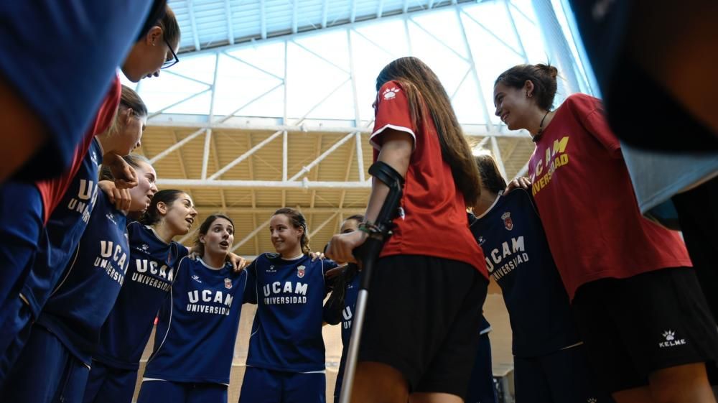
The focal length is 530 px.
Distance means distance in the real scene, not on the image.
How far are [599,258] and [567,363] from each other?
0.64 meters

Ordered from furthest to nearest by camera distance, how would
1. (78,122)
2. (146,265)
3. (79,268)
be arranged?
(146,265) > (79,268) > (78,122)

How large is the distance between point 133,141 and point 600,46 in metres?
2.39

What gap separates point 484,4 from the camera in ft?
46.5

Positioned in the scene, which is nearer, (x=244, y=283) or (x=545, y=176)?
(x=545, y=176)

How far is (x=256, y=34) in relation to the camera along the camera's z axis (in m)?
13.6

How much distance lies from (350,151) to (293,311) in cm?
1136

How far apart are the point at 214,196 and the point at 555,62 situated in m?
15.0

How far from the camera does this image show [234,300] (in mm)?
4027

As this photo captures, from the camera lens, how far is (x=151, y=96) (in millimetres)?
13523

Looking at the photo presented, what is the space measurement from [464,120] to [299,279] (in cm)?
1135

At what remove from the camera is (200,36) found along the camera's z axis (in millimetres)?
12969

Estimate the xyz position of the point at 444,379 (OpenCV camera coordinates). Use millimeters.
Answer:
(274, 569, 1694)

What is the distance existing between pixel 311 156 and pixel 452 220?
1360 cm

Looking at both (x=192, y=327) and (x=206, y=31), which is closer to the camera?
(x=192, y=327)

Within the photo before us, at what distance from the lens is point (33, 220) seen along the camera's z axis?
49.7 inches

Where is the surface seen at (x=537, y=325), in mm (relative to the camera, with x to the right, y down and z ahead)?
(848, 587, 2520)

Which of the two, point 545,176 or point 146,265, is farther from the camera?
point 146,265

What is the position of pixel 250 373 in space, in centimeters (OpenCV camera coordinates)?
(-79, 126, 386)

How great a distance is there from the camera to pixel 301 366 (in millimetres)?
3822

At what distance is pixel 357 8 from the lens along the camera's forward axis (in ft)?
45.1

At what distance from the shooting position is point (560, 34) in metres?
2.13

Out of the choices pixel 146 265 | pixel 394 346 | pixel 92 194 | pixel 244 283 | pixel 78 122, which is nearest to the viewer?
pixel 78 122
